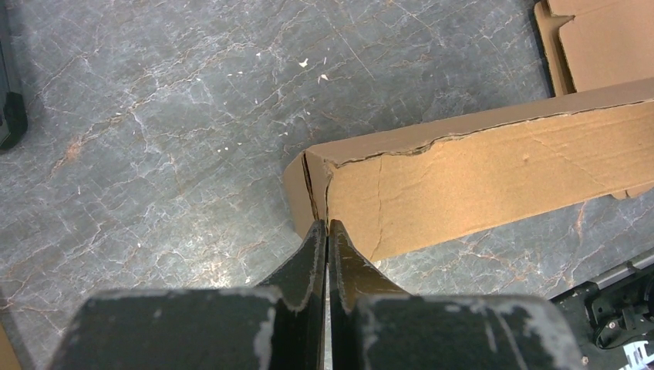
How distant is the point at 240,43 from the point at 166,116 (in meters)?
0.101

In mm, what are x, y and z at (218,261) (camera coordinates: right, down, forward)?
(-111, 74, 325)

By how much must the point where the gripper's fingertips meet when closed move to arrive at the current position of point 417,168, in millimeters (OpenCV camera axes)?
(45, -27, 19)

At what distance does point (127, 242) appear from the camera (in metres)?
0.310

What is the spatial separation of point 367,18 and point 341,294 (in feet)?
1.164

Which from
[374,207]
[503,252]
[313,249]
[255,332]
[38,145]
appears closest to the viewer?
[255,332]

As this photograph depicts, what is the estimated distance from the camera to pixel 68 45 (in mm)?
302

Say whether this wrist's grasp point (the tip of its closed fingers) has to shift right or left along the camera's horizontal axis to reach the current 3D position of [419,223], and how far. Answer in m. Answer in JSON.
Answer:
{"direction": "right", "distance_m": 0.047}

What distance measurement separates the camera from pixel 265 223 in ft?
1.099

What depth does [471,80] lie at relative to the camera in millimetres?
383

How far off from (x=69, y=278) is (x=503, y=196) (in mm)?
362

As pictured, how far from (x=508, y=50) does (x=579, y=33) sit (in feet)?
0.319

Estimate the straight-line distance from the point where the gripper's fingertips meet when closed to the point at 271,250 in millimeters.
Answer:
201

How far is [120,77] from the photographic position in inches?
12.21

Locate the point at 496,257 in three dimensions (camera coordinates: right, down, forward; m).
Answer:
(0.191, 0.083, 0.386)

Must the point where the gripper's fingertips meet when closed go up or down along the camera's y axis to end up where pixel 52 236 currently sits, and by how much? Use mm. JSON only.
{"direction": "down", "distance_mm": 27}

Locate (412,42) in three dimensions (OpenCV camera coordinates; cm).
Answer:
(8.9, -15.9, 36.9)

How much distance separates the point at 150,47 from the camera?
315 millimetres

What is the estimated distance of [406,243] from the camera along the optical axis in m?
0.171

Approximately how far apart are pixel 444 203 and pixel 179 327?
0.160 metres

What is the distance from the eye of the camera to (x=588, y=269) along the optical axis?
41.3 centimetres

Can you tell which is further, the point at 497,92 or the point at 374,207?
the point at 497,92

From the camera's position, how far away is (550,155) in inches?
7.29

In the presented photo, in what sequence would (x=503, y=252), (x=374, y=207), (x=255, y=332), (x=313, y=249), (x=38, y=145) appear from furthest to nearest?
(x=503, y=252), (x=38, y=145), (x=374, y=207), (x=313, y=249), (x=255, y=332)

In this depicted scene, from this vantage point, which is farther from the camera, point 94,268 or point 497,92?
point 497,92

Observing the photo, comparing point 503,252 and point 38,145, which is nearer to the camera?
point 38,145

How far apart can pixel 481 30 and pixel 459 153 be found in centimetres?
29.0
